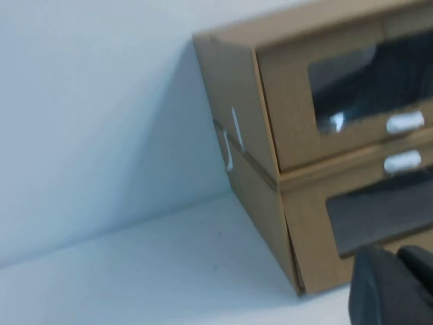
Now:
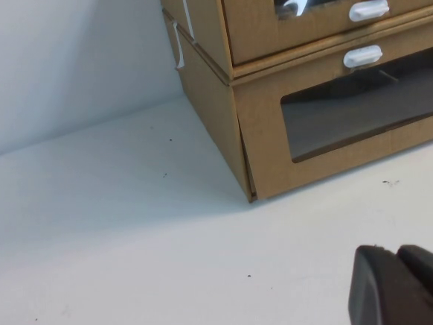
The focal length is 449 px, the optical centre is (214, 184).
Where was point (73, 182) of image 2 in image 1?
[130, 275]
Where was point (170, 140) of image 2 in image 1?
[220, 235]
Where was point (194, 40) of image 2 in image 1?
[243, 148]
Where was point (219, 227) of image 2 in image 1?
[270, 323]
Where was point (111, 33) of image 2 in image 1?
[168, 139]
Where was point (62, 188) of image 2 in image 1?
[120, 281]
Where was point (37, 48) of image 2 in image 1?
[103, 154]
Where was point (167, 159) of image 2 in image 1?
[218, 253]
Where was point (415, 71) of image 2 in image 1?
out of view
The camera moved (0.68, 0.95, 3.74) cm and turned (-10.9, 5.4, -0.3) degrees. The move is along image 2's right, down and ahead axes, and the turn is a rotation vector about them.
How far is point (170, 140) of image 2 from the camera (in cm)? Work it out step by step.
In image 1: (220, 235)
Lens distortion: small
Corrected for the turn = (220, 235) rotated by (10.9, -5.4, 0.3) degrees = (177, 149)
Disparity in y = 149 - 140 = 9 px, too small to triangulate
Estimated depth ≈ 62.8 cm
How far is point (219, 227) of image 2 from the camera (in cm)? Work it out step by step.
In image 1: (270, 323)
Lens distortion: small
Corrected for the turn = (270, 323) rotated by (10.9, -5.4, 0.3) degrees = (225, 233)
Disparity in x = 225 - 219 = 6 px, too small to triangulate
Estimated depth ≈ 46.3 cm
